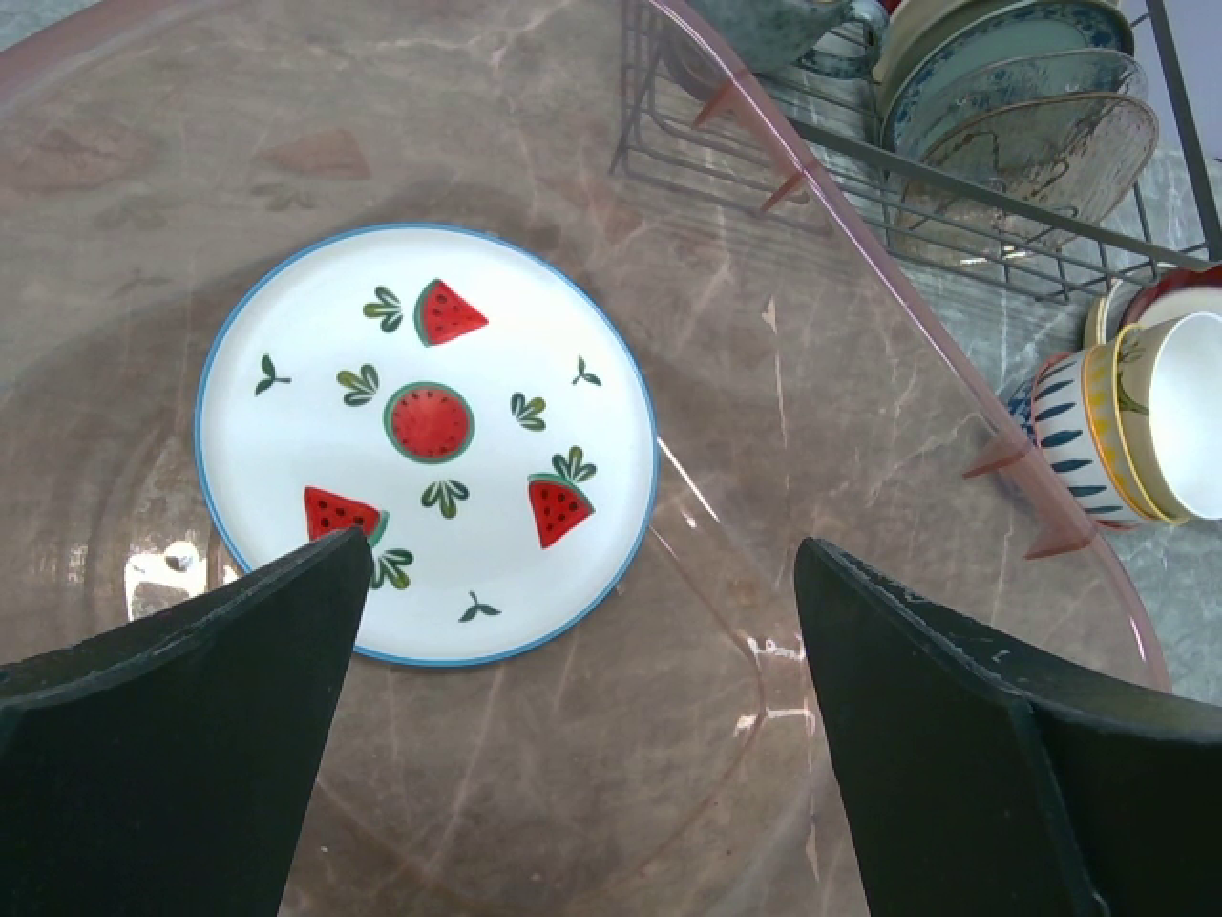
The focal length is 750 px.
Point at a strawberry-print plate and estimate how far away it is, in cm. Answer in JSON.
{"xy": [413, 386], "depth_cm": 34.9}
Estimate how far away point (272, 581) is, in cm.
11.4
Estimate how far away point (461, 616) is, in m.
0.328
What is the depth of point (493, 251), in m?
0.378
